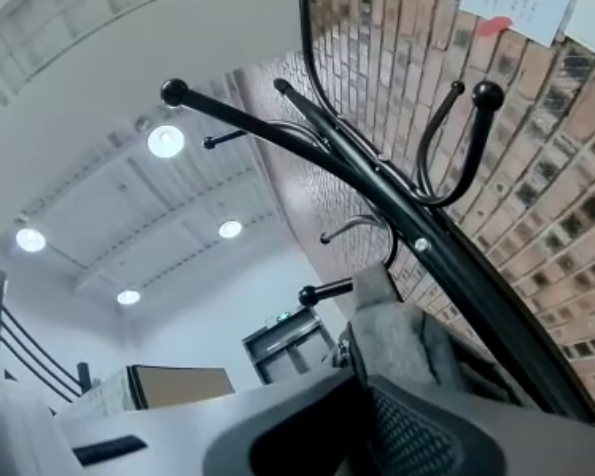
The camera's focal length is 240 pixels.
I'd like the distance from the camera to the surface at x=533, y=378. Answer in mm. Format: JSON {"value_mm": 104}
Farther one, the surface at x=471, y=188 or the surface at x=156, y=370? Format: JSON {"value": "surface at x=156, y=370"}
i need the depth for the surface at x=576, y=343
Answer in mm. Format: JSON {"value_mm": 305}
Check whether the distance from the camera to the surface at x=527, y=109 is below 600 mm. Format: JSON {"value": true}
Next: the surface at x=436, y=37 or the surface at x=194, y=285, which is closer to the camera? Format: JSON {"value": "surface at x=436, y=37"}
